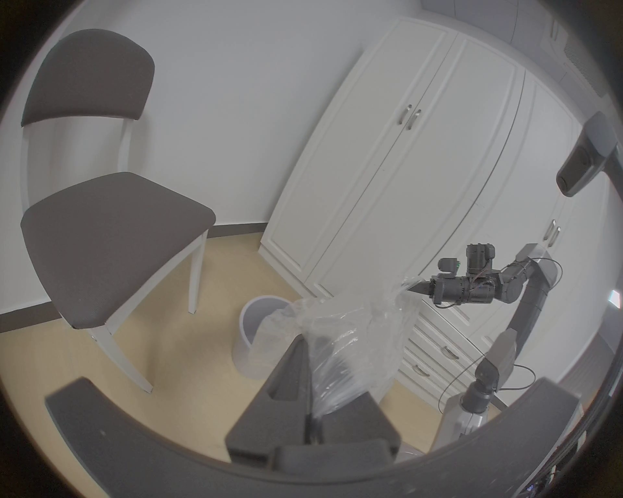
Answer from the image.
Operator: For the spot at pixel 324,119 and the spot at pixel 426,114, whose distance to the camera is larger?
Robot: spot at pixel 324,119
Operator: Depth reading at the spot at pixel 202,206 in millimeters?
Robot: 391
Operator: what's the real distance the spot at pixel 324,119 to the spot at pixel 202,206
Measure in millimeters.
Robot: 724
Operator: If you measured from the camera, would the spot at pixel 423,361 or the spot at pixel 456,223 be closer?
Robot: spot at pixel 456,223
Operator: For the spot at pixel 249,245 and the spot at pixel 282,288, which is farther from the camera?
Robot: spot at pixel 249,245
